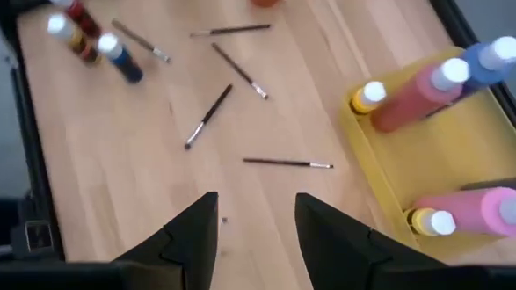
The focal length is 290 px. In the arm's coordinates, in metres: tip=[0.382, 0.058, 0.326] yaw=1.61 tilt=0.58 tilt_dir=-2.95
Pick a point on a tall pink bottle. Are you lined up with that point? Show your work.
Tall pink bottle: pixel (482, 209)
Spot straight below the gripper: (262, 215)
Gap right in the image ≈ 0.230 m
Gap up in the image ≈ 0.004 m
Image right, in the arm's axes = (cos(yaw), sin(yaw)) = (cos(1.61), sin(1.61)) = (-0.039, 0.999)
Image up, in the arm's axes = (-sin(yaw), cos(yaw)) = (-0.999, -0.039)
Move = gap right × image right + gap up × image up = 0.230 × (-0.039, 0.999) + 0.004 × (-0.999, -0.039) = (-0.013, 0.230) m
Target = tip + move = (0.382, 0.058) + (-0.013, 0.230) = (0.369, 0.288) m
Length of the move = √((-0.013)² + 0.230²) = 0.230 m
Lined up (within 0.02 m)? 0.230 ≥ 0.02, so no
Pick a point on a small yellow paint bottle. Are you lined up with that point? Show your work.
Small yellow paint bottle: pixel (370, 96)
Spot straight below the gripper: (262, 215)
Gap right in the image ≈ 0.140 m
Gap up in the image ≈ 0.146 m
Image right, in the arm's axes = (cos(yaw), sin(yaw)) = (cos(1.61), sin(1.61)) = (-0.039, 0.999)
Image up, in the arm's axes = (-sin(yaw), cos(yaw)) = (-0.999, -0.039)
Move = gap right × image right + gap up × image up = 0.140 × (-0.039, 0.999) + 0.146 × (-0.999, -0.039) = (-0.151, 0.134) m
Target = tip + move = (0.382, 0.058) + (-0.151, 0.134) = (0.231, 0.192) m
Length of the move = √((-0.151)² + 0.134²) = 0.202 m
Lined up (within 0.02 m)? 0.202 ≥ 0.02, so no
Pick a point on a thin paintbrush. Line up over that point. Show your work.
Thin paintbrush: pixel (220, 51)
Spot straight below the gripper: (262, 215)
Gap right in the image ≈ -0.066 m
Gap up in the image ≈ 0.279 m
Image right, in the arm's axes = (cos(yaw), sin(yaw)) = (cos(1.61), sin(1.61)) = (-0.039, 0.999)
Image up, in the arm's axes = (-sin(yaw), cos(yaw)) = (-0.999, -0.039)
Move = gap right × image right + gap up × image up = -0.066 × (-0.039, 0.999) + 0.279 × (-0.999, -0.039) = (-0.276, -0.077) m
Target = tip + move = (0.382, 0.058) + (-0.276, -0.077) = (0.106, -0.019) m
Length of the move = √((-0.276)² + (-0.077)²) = 0.287 m
Lined up to begin with (within 0.02 m)? 0.287 ≥ 0.02, so no
